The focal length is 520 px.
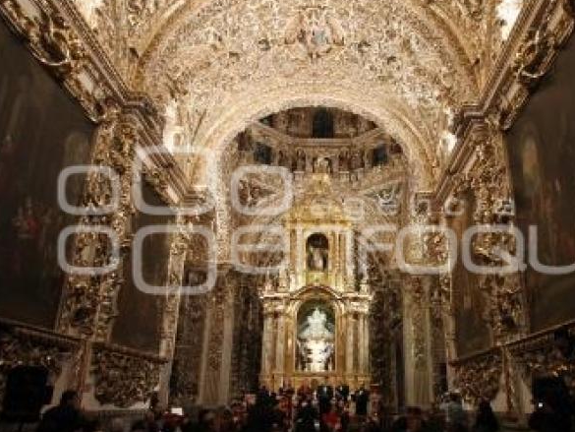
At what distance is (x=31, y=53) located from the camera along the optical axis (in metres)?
7.14

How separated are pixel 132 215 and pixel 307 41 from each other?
21.6 feet

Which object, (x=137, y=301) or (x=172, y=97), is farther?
(x=172, y=97)

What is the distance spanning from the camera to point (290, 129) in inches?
980

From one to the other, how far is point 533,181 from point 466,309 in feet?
13.9

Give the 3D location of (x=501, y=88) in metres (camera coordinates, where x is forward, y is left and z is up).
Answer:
(8.47, -3.61, 2.15)

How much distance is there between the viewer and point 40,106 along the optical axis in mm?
7348

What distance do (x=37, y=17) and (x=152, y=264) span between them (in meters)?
5.54

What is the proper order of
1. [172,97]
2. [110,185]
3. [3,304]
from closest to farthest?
[3,304] < [110,185] < [172,97]

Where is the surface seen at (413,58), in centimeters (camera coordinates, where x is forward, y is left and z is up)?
(1238, -305, 381)

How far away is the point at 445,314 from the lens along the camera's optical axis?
1218cm

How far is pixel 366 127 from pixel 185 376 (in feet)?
45.1

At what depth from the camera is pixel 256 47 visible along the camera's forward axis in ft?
44.3

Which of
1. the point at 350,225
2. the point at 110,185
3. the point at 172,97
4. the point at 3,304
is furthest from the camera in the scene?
the point at 350,225

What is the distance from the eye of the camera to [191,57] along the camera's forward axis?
12585 mm

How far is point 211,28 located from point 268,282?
1329cm

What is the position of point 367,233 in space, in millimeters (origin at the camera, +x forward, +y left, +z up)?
(24004, -3730, -826)

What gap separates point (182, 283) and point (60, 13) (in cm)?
871

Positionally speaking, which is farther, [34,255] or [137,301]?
[137,301]

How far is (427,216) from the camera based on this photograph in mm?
14667

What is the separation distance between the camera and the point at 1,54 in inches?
256

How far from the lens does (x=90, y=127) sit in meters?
8.98

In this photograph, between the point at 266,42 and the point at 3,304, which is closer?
the point at 3,304
